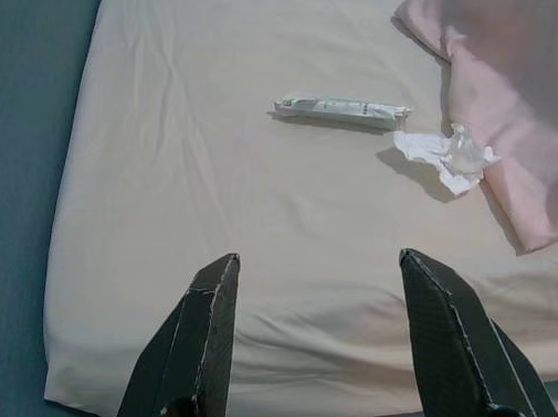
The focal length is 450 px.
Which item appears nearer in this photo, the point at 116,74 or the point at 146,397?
the point at 146,397

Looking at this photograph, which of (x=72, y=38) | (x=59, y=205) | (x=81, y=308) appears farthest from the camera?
(x=72, y=38)

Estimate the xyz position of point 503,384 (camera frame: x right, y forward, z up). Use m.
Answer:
(0.034, 0.071, -0.027)

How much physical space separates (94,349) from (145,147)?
0.236 meters

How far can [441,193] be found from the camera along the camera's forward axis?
40.2cm

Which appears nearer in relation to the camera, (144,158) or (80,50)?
(144,158)

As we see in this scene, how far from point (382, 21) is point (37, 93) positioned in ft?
1.452

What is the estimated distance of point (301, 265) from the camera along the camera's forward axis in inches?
14.92

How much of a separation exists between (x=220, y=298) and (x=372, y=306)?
0.282 metres

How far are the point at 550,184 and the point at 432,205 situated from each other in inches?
3.51

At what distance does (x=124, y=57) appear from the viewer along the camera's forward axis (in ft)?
2.208

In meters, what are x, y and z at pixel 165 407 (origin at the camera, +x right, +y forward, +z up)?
(-0.017, 0.067, -0.030)

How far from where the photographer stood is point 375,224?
15.52 inches

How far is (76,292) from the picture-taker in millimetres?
392

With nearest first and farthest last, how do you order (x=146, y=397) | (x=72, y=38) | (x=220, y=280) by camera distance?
(x=146, y=397), (x=220, y=280), (x=72, y=38)

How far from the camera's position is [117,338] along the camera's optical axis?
36.4 cm

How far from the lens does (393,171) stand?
430mm

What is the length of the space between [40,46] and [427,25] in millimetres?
467

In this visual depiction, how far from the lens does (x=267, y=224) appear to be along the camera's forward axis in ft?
1.350

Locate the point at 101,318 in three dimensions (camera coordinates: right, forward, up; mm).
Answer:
(-148, 374, -92)

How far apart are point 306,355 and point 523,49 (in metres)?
0.356

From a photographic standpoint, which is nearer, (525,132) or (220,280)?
(220,280)

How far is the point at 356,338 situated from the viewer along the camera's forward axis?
36.3 cm
